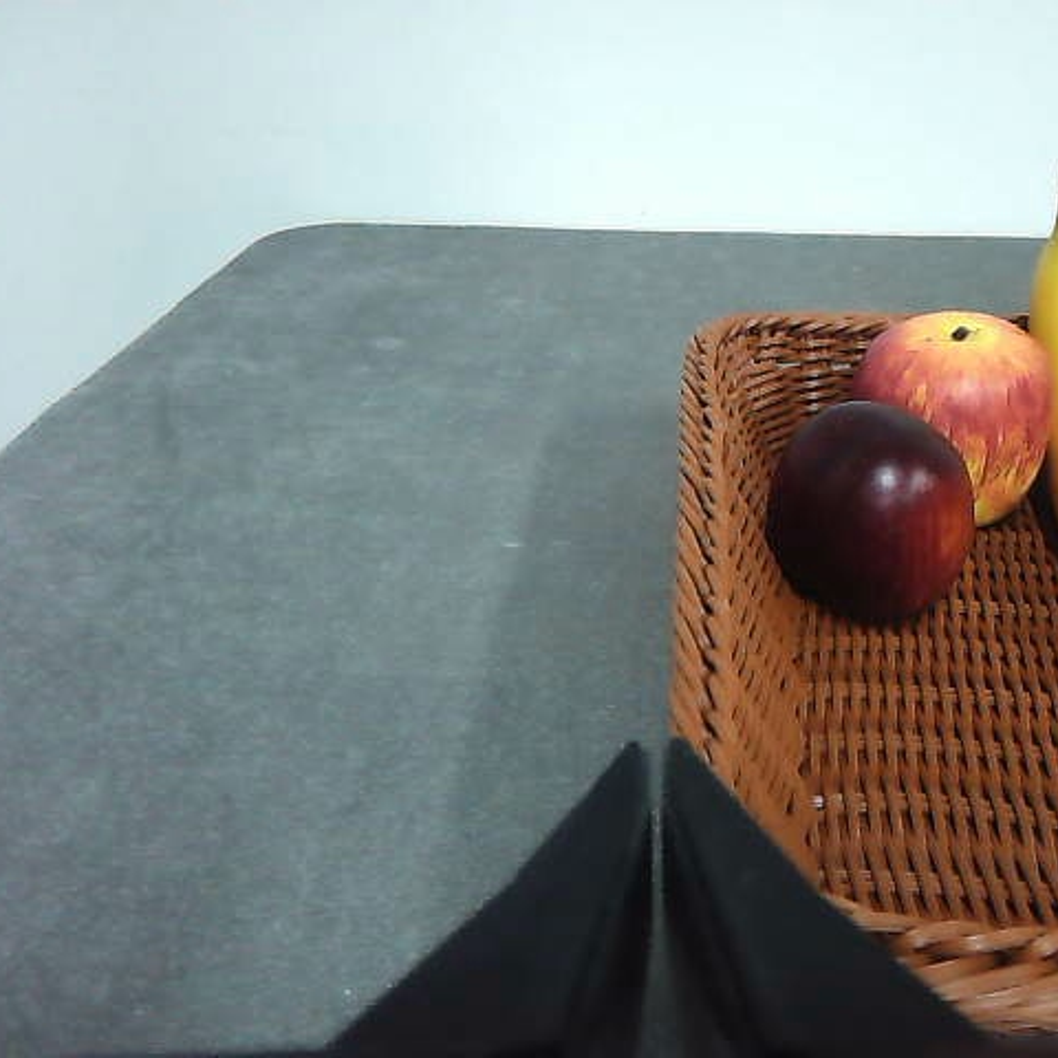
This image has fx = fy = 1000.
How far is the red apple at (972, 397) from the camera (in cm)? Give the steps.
Physical size ~ 6.9 cm
Endpoints: (898, 322), (1039, 465)
Size in pixels = sqrt((1039 - 898)**2 + (465 - 322)**2) = 201 px
Distance = focal length * physical size / size in pixels = 1000 * 6.9 / 201 = 34.3 cm
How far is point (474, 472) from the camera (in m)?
0.414
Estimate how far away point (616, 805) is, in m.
0.103
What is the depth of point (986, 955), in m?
0.171
